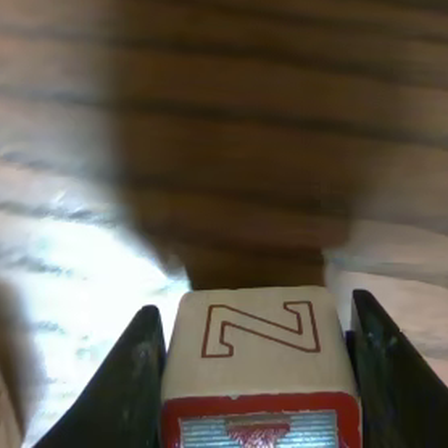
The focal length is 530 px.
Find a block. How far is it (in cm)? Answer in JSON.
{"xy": [257, 376], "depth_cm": 7.6}
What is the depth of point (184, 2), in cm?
9.5
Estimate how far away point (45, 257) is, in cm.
10.8
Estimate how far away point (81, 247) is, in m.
0.108
